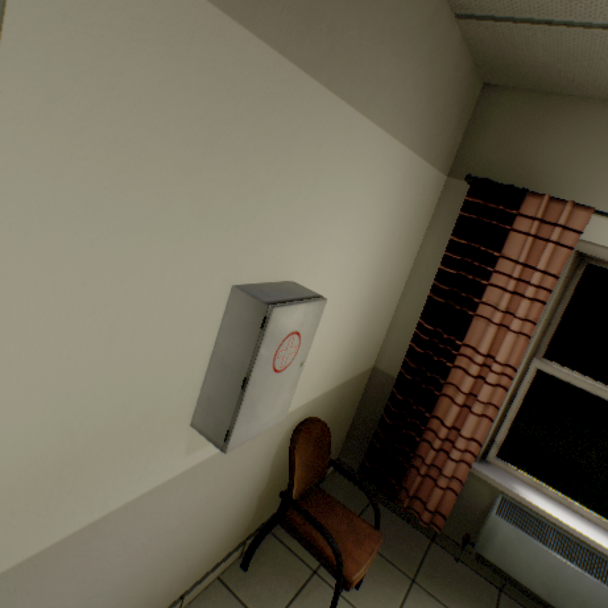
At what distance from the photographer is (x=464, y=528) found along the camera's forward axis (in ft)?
11.0

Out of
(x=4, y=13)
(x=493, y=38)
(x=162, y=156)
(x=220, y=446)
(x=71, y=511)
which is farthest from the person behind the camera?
(x=493, y=38)

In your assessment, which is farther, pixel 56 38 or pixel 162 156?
pixel 162 156

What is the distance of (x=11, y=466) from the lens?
108cm

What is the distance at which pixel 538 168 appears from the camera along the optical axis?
2.83m

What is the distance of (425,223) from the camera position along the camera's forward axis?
10.4 ft

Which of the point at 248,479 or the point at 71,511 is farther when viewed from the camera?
the point at 248,479

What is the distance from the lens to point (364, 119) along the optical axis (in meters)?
1.79

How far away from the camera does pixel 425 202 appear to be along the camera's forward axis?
9.70ft

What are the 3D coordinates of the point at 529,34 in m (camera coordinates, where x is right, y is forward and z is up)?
(1.13, 2.04, 1.36)

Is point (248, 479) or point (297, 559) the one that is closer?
point (248, 479)

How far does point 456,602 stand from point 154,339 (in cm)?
288

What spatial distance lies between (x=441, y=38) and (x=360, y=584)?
10.6 feet

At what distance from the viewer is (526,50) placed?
2.22 m

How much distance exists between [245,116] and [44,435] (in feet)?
3.43

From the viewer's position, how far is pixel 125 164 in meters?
0.96

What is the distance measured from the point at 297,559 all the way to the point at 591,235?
2.78m

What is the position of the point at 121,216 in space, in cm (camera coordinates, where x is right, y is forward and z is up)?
(-46, 102, 22)

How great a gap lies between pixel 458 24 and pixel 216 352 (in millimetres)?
2112

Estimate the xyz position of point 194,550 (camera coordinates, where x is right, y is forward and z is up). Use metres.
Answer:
(-0.55, 2.21, -1.20)

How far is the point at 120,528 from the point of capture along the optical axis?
1.60 m

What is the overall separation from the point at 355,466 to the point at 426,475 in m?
0.66

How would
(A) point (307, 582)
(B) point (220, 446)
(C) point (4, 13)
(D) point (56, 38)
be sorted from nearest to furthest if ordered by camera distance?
(C) point (4, 13) → (D) point (56, 38) → (B) point (220, 446) → (A) point (307, 582)
